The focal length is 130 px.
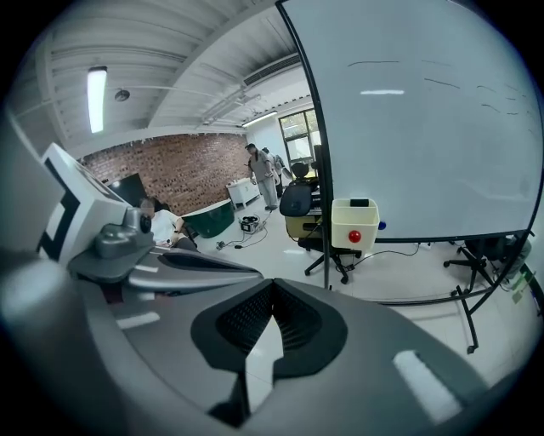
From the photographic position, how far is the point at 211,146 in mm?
2938

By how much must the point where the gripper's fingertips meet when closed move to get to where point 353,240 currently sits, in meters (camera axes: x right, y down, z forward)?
(0.203, 0.005, 0.175)

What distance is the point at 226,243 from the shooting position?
2.15 m

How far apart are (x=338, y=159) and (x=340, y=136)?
0.06 m

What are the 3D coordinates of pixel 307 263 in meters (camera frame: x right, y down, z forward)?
(0.382, 0.525, 1.363)

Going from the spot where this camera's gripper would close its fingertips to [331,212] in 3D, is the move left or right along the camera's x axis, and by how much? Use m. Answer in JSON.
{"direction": "right", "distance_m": 0.185}

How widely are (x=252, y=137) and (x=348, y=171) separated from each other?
4314 mm

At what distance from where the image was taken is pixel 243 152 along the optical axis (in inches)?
152.22

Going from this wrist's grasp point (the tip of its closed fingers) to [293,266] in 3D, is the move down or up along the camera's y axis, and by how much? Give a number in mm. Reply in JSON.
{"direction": "down", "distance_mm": 504}

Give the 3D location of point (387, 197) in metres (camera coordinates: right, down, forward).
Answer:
(0.313, -0.054, 0.282)

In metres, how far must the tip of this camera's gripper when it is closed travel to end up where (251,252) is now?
1.76

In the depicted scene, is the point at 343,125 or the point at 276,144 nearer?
the point at 343,125

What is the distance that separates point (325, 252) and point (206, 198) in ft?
10.43

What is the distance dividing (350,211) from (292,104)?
3.73m

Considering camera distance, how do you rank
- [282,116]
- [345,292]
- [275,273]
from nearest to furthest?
[345,292] → [275,273] → [282,116]

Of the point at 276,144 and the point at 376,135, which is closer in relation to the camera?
the point at 376,135

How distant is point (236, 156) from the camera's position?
11.974 feet

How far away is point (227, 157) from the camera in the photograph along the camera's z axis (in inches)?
133.36

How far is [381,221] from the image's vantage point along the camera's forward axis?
325 millimetres

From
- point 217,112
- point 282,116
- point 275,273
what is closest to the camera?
point 275,273

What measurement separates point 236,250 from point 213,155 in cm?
263.6

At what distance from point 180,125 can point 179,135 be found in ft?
0.81

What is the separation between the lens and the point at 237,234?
7.641 feet

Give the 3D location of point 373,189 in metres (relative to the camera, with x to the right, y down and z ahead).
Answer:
(0.273, -0.074, 0.293)

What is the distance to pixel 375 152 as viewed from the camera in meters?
0.25

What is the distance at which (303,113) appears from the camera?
280.2 cm
